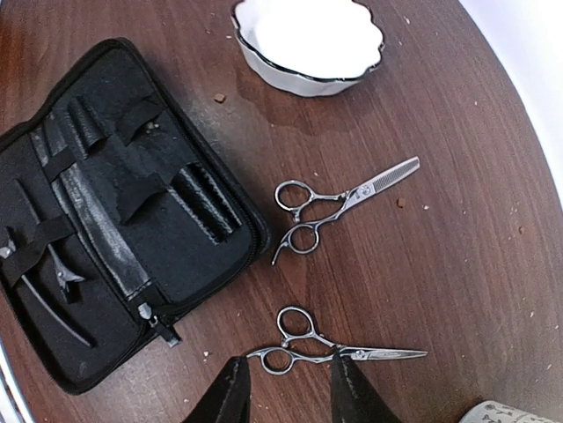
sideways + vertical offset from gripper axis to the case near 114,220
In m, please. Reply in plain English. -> Aiming the tool tip at the case near 114,220 without moving forward requires 0.127 metres left and 0.002 metres up.
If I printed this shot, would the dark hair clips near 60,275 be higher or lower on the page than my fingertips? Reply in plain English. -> In the shot, the dark hair clips near 60,275 appears higher than the fingertips.
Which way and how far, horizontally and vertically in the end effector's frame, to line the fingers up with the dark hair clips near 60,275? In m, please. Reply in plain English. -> To center the dark hair clips near 60,275 on the tool axis, the gripper moves 0.161 metres left and 0.022 metres down.
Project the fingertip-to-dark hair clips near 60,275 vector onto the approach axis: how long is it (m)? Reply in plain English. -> Along the tool axis, the dark hair clips near 60,275 sit beyond the tool tip by 0.070 metres.
